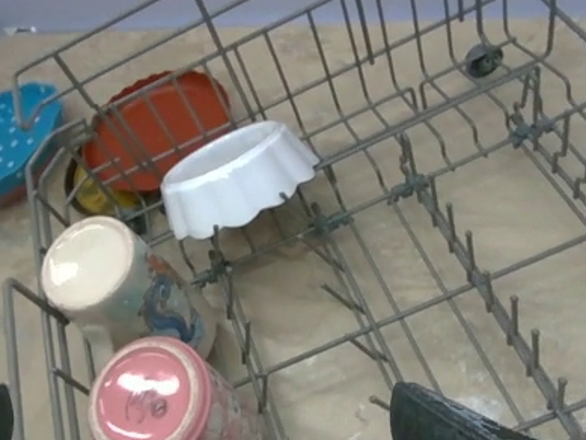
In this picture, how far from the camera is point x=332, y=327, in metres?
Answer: about 0.549 metres
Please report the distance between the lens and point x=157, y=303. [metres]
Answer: about 0.460 metres
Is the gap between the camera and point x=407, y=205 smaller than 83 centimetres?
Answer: yes
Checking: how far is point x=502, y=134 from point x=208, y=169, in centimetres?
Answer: about 26.6 centimetres
